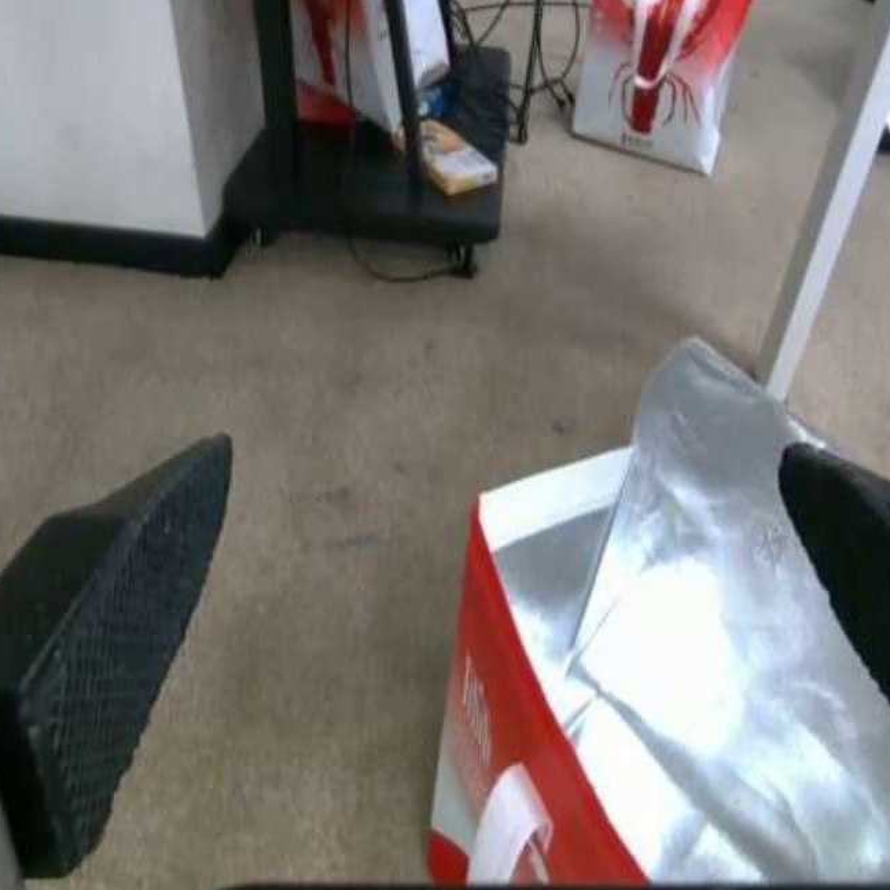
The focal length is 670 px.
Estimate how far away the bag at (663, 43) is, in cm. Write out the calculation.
Real span ≈ 26.6 cm
Opposite edges: (591, 26), (731, 60)
Span in the image = √((731 - 591)² + (60 - 26)²) = 144 px
Distance = focal length × real span / span in the image = 670 × 26.6 / 144 = 123.8 cm
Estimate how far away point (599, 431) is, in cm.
82.9
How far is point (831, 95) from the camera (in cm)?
168.4
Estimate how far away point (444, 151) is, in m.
1.064
